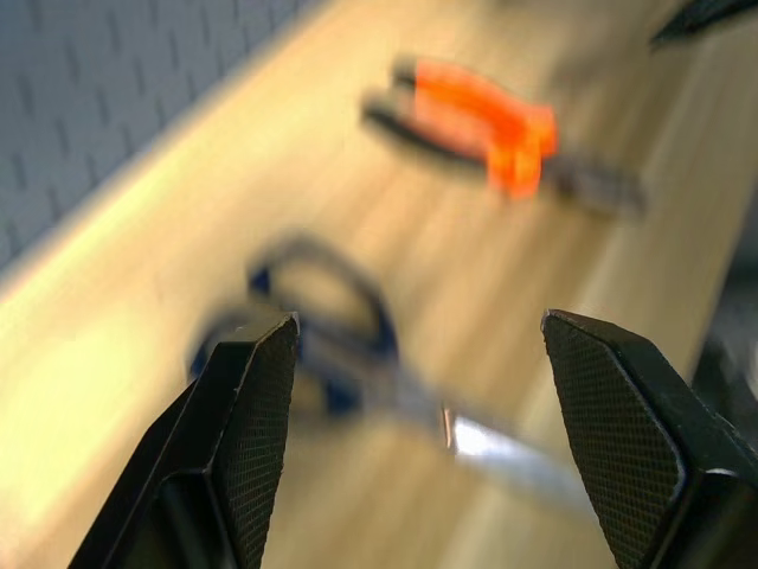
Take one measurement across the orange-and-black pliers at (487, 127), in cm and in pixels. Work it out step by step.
True size ≈ 16.5 cm
Edges: (393, 76), (640, 211)
Size in the image = sqrt((640 - 393)^2 + (211 - 76)^2) = 281 px
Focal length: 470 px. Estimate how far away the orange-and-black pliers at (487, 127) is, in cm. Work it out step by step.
Distance from the camera = focal length * true size / size in the image = 470 * 16.5 / 281 = 27.6 cm
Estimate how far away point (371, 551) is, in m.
0.170
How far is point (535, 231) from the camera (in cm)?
23.6
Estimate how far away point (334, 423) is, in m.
0.191
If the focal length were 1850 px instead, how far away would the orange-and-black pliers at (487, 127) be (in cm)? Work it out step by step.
Distance from the camera = focal length * true size / size in the image = 1850 * 16.5 / 281 = 108.6 cm
